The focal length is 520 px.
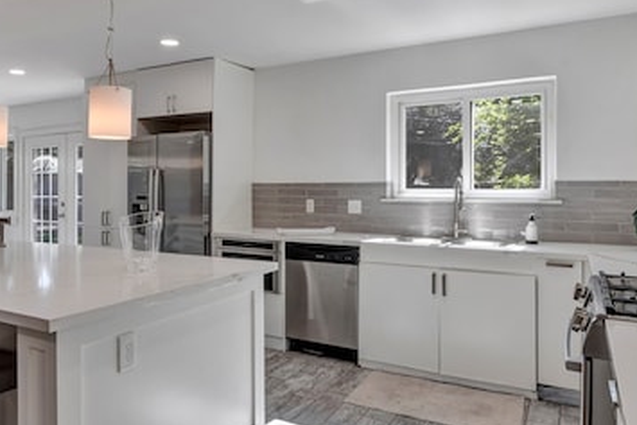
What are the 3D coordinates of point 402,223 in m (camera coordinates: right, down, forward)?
(0.63, 0.07, 4.17)

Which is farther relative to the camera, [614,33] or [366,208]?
[366,208]

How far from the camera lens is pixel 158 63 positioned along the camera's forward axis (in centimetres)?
430

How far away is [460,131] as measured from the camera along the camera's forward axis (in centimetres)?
405

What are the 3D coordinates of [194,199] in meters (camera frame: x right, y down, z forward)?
(-1.04, -0.11, 4.18)

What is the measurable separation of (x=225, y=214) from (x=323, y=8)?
1.95 metres

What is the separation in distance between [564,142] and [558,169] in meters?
0.18

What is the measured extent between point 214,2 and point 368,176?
75.7 inches

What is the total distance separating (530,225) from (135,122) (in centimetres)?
328

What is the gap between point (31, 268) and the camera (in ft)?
7.20

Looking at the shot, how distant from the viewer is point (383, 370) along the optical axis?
371 centimetres

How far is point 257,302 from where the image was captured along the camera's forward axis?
2460 mm

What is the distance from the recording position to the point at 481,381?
3450 millimetres

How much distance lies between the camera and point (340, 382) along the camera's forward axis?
3.44 m

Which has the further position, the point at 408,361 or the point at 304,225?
the point at 304,225

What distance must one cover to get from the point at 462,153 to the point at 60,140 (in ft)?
15.3

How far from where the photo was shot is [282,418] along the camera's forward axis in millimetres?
2859

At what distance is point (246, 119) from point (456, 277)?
7.41ft

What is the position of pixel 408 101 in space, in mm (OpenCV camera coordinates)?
(680, -886, 4177)

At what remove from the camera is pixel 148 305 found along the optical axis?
5.83 feet

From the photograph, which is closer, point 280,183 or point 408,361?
point 408,361
